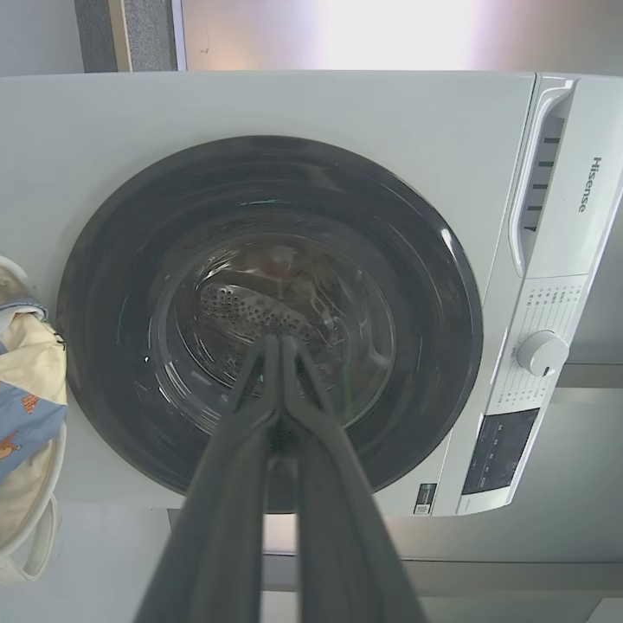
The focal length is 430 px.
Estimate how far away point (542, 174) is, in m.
0.434
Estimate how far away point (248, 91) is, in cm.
41.4
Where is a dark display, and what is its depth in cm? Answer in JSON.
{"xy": [498, 449], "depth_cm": 60.0}
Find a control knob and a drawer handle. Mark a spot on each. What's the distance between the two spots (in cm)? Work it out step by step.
Control knob: pixel (541, 354), depth ≈ 50.4 cm
Drawer handle: pixel (546, 165), depth ≈ 43.1 cm
Offset across the image ≈ 20.6 cm
Depth offset = 50.4 − 43.1 = 7.3 cm
Total distance = √(offset across the image² + depth offset²) = √(20.6² + 7.3²) = 21.9 cm
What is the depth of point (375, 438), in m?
0.557
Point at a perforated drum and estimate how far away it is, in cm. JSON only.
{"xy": [247, 311], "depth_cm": 55.1}
